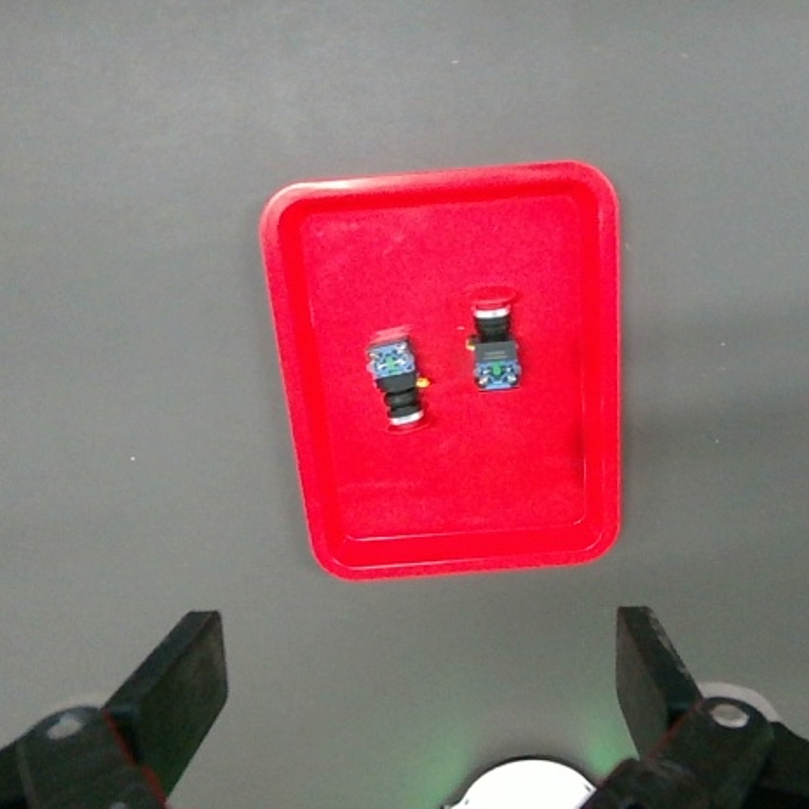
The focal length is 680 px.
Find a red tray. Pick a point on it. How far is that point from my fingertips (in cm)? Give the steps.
Where the fingertips would meet: pixel (423, 653), depth ~ 16.4 cm
Red tray: pixel (504, 478), depth ~ 59.2 cm
Ahead = object depth - fingertip depth = 59.2 - 16.4 = 42.8 cm
Right of the fingertips ~ 4.4 cm
Down from the fingertips ~ 0.8 cm
Total distance = sqrt(ahead**2 + right**2 + down**2) = sqrt(42.8**2 + 4.4**2 + 0.8**2) = 43.0 cm
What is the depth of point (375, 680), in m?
0.655
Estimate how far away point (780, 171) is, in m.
0.518
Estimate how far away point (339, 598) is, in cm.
62.6
